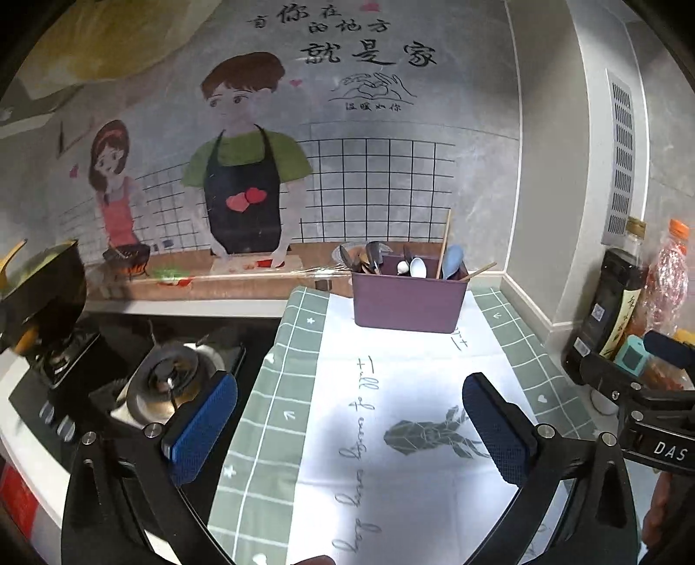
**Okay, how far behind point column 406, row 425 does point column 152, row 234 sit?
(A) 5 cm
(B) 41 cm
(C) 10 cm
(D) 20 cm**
D

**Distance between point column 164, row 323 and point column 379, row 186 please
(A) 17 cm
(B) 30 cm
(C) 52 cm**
C

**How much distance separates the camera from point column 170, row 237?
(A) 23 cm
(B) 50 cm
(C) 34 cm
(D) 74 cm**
B

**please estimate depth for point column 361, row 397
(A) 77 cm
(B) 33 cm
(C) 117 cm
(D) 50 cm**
B

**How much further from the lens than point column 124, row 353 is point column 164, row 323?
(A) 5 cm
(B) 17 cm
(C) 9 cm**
C

